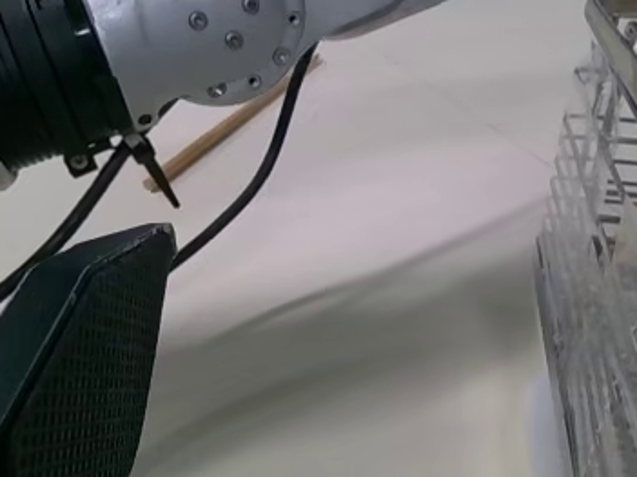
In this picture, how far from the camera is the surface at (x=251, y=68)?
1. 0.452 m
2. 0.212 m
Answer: 2
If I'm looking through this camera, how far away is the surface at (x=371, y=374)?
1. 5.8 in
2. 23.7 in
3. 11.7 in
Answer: 3
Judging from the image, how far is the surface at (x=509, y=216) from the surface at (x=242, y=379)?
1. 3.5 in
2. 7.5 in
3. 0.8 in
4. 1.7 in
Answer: 2
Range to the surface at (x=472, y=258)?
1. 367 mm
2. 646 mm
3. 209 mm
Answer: 1
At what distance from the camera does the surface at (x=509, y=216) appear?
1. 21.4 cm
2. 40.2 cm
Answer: 2
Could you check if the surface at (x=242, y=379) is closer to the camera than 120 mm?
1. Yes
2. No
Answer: 2
